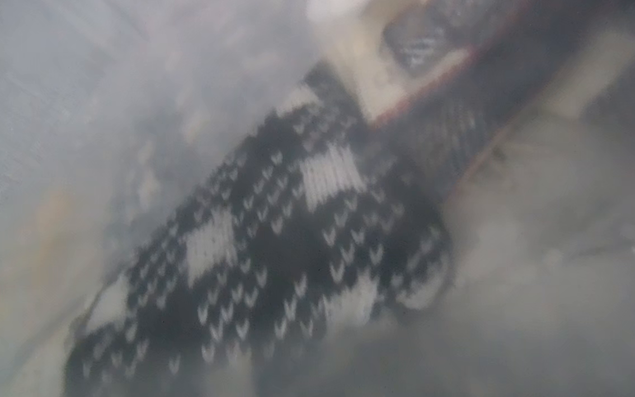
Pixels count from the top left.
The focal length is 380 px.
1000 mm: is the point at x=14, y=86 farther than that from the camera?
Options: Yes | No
No
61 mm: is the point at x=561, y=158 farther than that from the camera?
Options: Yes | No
Yes
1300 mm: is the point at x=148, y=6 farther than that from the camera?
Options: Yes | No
No
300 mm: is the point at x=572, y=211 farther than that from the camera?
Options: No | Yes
No
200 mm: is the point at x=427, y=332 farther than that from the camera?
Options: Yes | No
No
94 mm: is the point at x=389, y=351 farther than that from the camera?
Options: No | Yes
Yes
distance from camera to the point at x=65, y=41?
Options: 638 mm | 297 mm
638 mm
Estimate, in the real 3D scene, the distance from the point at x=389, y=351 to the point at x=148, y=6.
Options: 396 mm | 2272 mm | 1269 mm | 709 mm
709 mm
